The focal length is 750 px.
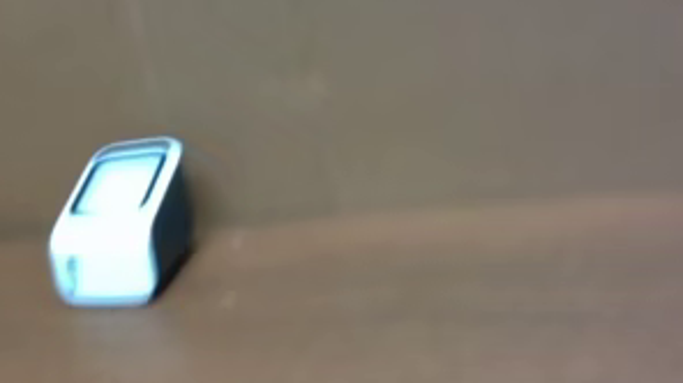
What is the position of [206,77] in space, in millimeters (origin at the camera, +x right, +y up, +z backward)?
(-116, 97, -642)

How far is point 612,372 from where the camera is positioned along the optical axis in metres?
0.412

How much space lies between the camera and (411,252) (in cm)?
57.3

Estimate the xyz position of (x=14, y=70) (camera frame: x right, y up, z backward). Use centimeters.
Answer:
(-30.6, 11.7, -67.6)

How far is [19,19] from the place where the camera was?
0.656 m

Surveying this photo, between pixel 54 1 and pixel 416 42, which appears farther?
pixel 54 1

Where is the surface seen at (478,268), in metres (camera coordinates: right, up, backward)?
(0.090, -0.054, -0.536)

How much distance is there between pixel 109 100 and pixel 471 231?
0.334 m

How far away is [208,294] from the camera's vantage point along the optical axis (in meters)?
0.556

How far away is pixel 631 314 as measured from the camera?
458 mm

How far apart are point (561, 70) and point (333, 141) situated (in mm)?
174

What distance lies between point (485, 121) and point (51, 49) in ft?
1.240

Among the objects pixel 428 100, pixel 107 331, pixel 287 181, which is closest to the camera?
pixel 107 331

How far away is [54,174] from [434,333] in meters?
0.431

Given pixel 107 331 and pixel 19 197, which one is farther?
pixel 19 197

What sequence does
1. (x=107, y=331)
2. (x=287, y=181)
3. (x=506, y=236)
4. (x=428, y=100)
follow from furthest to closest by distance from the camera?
(x=287, y=181) > (x=428, y=100) > (x=506, y=236) > (x=107, y=331)

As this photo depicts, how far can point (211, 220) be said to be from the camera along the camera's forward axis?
69.3 centimetres

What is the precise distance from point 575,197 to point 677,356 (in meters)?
0.215

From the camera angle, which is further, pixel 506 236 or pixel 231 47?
pixel 231 47

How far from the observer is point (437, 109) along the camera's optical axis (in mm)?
616

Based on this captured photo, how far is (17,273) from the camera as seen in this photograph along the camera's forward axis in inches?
25.72

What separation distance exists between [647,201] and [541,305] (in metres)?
0.158

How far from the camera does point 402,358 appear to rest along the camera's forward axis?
0.446 metres
